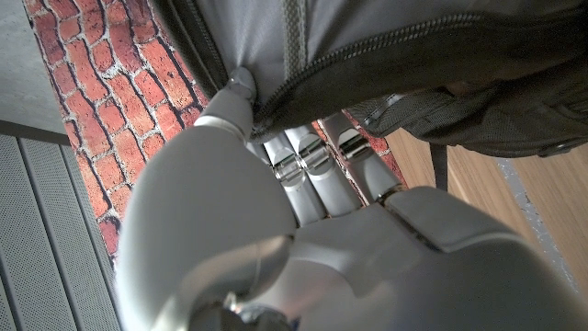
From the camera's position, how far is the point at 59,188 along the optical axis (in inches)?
45.33

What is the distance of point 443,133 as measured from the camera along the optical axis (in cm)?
21.6

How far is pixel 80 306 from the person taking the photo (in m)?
1.035

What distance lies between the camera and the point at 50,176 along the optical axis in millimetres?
1138

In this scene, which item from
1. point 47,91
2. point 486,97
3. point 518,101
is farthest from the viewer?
point 47,91

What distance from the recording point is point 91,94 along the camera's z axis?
583 mm

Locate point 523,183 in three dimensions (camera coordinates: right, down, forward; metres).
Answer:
(0.313, 0.016, 0.274)

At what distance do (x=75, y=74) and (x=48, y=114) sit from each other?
89.3 cm

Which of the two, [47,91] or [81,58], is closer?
[81,58]

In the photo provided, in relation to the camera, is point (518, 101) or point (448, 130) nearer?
point (518, 101)

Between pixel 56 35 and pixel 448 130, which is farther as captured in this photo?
pixel 56 35

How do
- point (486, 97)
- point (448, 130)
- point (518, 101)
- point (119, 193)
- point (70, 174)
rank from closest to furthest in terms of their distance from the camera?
point (518, 101)
point (486, 97)
point (448, 130)
point (119, 193)
point (70, 174)

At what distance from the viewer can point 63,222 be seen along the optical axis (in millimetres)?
1110

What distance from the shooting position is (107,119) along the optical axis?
0.584 meters

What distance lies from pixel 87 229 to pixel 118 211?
0.975 m

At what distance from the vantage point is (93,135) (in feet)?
1.910

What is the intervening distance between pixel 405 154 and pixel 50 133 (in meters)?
1.862

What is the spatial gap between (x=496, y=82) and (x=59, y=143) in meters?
1.893

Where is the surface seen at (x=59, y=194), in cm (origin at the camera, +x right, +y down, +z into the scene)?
(-128.2, 12.1, 114.1)

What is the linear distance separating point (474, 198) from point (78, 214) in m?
1.754

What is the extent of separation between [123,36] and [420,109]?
762 millimetres

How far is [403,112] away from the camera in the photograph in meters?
0.208

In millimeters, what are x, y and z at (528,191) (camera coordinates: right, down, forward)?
(318, 26, 272)
